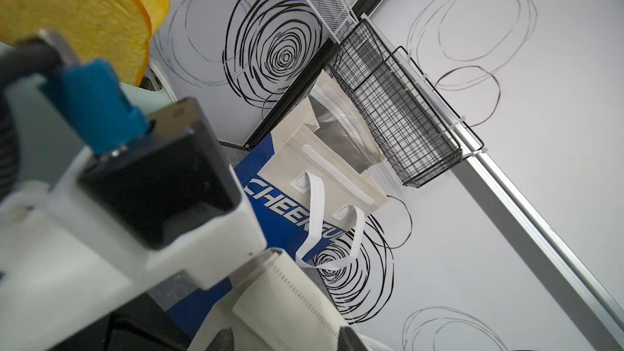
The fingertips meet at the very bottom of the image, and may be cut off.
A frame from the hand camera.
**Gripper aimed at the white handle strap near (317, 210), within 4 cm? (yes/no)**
no

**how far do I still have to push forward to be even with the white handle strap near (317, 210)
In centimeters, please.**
19.1 cm

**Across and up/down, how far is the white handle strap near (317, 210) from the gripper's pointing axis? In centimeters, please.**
3.6 cm right, then 4.4 cm down

